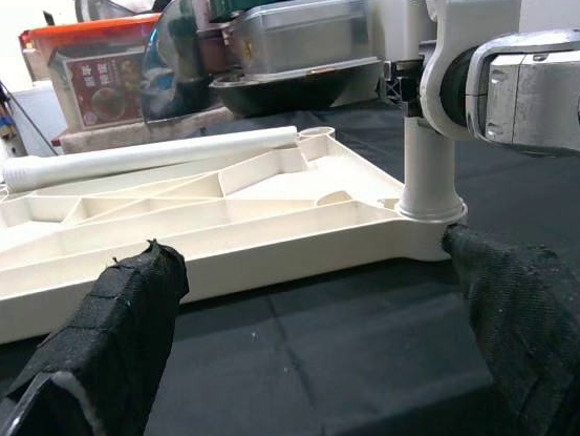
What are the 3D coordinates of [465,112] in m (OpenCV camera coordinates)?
(0.099, -0.059, 0.239)

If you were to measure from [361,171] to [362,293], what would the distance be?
0.717 feet

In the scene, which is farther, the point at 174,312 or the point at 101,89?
the point at 101,89

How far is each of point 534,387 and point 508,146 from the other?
0.18m

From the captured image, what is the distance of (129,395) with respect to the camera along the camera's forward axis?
7.3 centimetres

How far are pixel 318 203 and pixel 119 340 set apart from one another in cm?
30.0

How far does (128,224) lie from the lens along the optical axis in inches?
13.65

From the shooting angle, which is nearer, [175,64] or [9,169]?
[9,169]

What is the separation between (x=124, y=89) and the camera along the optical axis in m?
1.15

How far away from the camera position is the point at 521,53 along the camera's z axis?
0.670 ft

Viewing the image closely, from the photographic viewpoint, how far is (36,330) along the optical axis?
251 millimetres

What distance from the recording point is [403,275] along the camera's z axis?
317 mm

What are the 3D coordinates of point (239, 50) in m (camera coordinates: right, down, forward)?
(-0.130, -0.429, 1.080)

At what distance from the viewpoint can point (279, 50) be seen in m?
0.88

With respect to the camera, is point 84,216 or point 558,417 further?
point 84,216

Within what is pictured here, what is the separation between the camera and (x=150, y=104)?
1.16 metres

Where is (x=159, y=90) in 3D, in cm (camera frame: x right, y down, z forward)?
(-35.8, -35.0, 115.9)

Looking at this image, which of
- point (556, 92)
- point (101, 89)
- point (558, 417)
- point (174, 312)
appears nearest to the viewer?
point (558, 417)

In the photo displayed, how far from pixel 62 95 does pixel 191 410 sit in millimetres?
1152

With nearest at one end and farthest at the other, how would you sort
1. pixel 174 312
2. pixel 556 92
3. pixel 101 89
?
pixel 174 312 < pixel 556 92 < pixel 101 89

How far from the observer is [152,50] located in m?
1.13

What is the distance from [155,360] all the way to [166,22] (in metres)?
1.22

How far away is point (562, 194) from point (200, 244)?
35.1 cm
